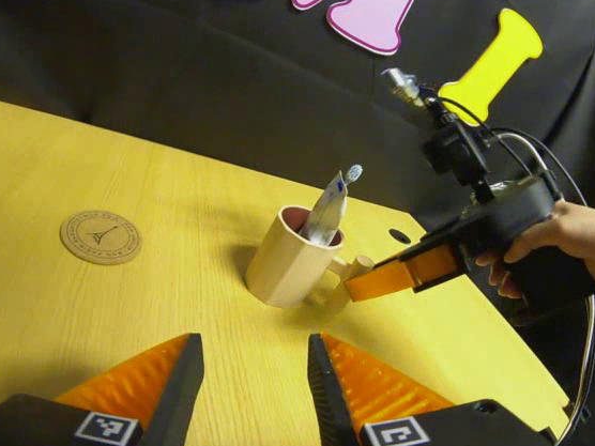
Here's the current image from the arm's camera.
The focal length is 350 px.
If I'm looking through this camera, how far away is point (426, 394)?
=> 10 centimeters
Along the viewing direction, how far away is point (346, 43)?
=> 48 centimeters
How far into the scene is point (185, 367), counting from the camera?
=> 11 centimeters
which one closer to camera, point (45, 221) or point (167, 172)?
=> Point (45, 221)
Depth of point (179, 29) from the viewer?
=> 41 centimeters
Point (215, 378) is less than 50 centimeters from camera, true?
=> Yes
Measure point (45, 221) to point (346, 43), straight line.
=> 52 centimeters
